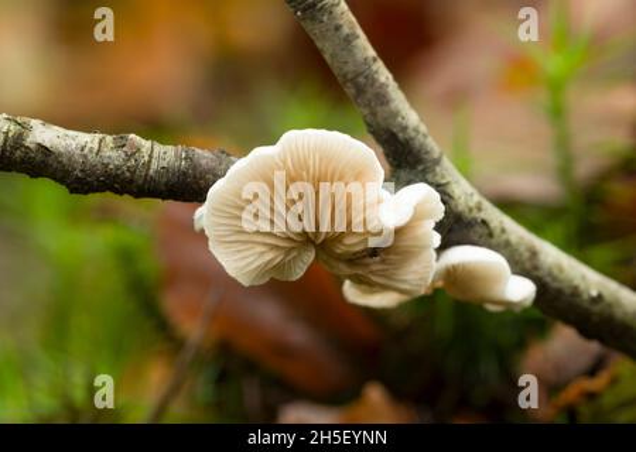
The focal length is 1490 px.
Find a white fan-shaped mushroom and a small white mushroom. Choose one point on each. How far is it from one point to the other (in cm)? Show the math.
White fan-shaped mushroom: at (345, 238), depth ~ 15.2 cm
Small white mushroom: at (482, 278), depth ~ 16.0 cm
Gap in the image plane ~ 1.6 cm
Depth gap = 16.0 - 15.2 = 0.8 cm
Total distance = sqrt(gap in the image plane**2 + depth gap**2) = sqrt(1.6**2 + 0.8**2) = 1.8 cm
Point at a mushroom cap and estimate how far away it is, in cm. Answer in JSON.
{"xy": [296, 168], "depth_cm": 14.7}
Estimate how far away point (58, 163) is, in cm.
14.7
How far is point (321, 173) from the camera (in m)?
0.147
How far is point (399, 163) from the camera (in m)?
0.161
